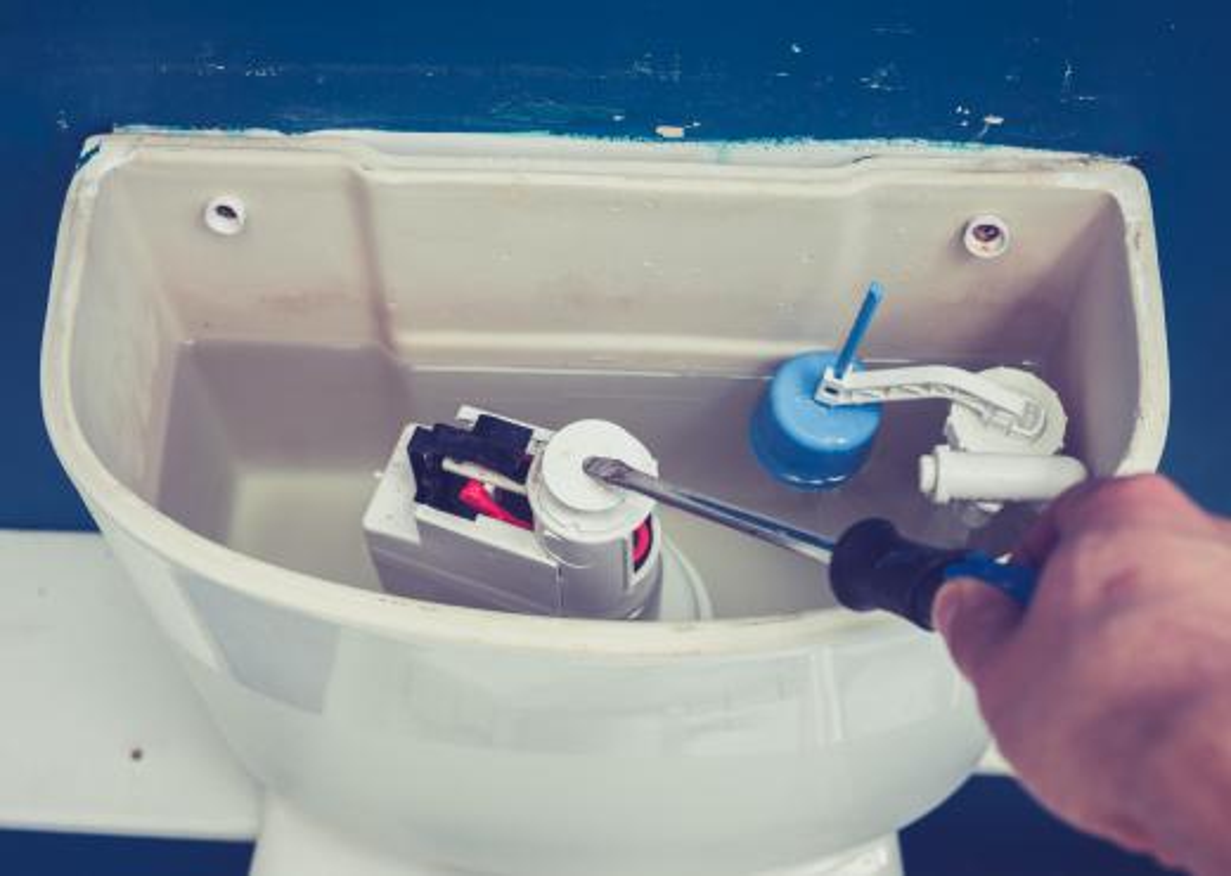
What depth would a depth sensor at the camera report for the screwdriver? Roughly 63.1 centimetres.
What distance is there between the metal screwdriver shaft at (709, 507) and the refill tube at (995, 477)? Roughly 10.4 centimetres.
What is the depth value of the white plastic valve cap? It's 70.2 centimetres away.
